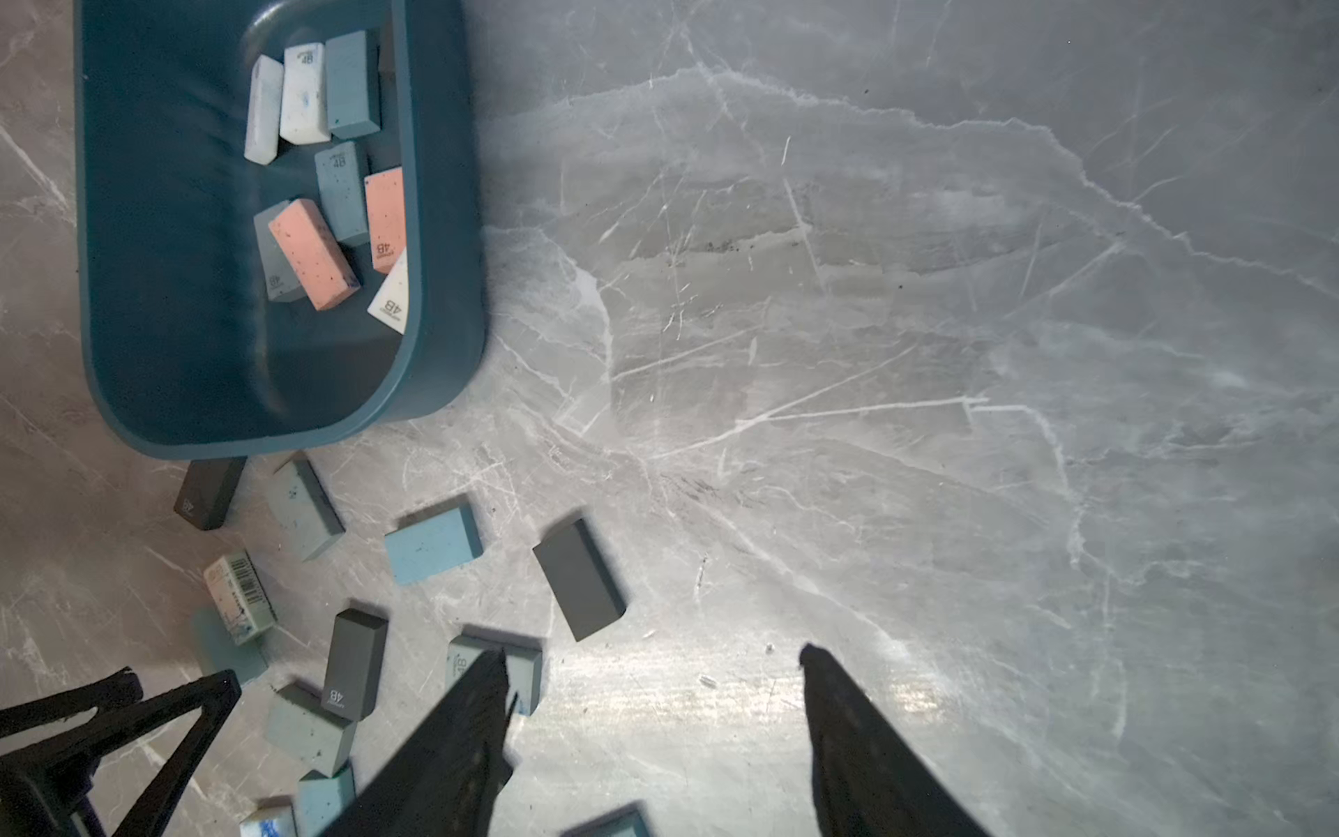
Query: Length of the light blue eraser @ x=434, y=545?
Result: Maybe 4.7 centimetres.
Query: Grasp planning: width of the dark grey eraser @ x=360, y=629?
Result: Best guess: 2.7 centimetres.
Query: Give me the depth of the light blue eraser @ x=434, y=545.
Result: Depth: 22.6 centimetres.
